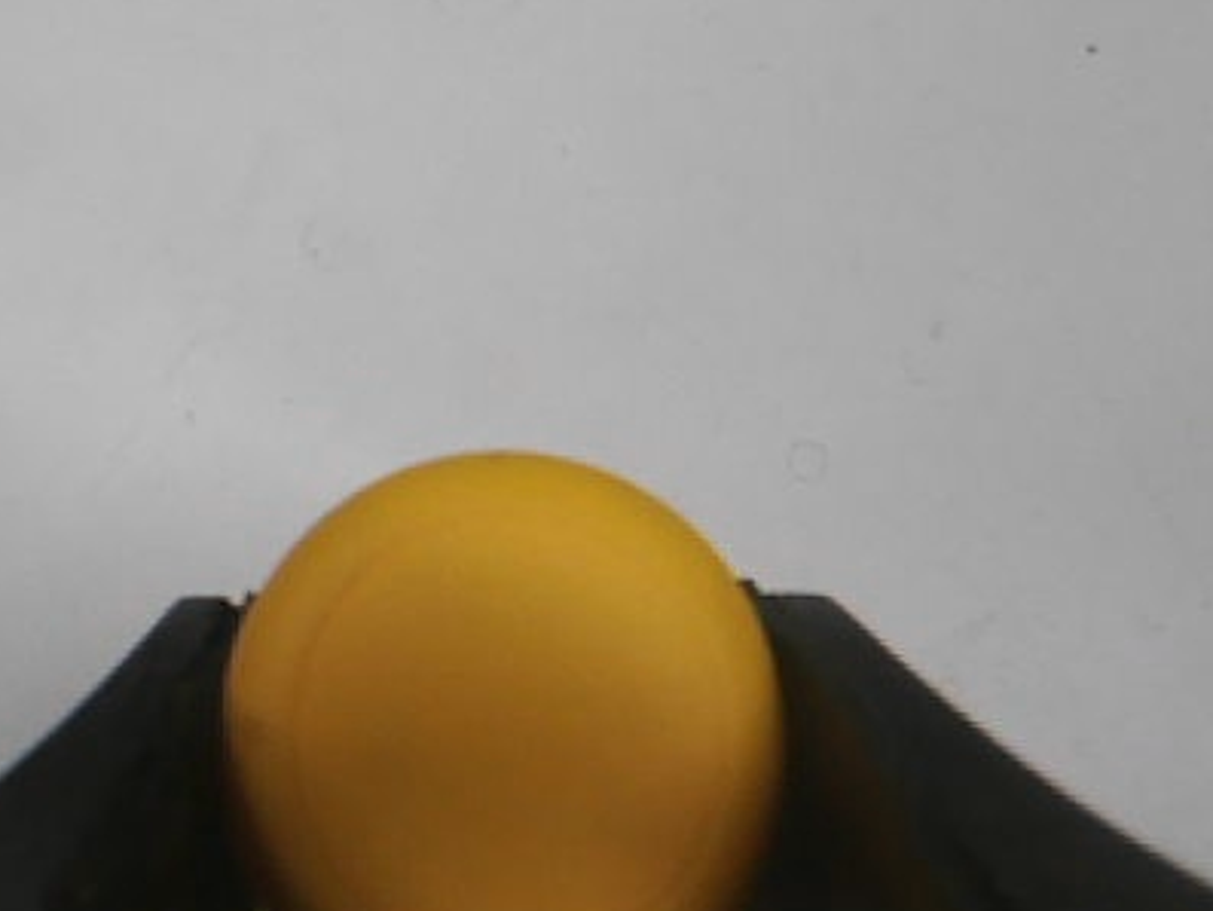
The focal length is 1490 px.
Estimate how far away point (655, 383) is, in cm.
20.1
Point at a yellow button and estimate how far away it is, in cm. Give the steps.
Position in the image: (505, 707)
Endpoints: (232, 781), (778, 713)
Apparent span = sqrt((778 - 232)^2 + (781 - 713)^2) = 550 px
Physical span: about 3.8 cm
Distance = focal length * physical span / apparent span = 1490 * 3.8 / 550 = 10.3 cm
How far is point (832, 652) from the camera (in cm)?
10.6
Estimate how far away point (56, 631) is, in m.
0.18
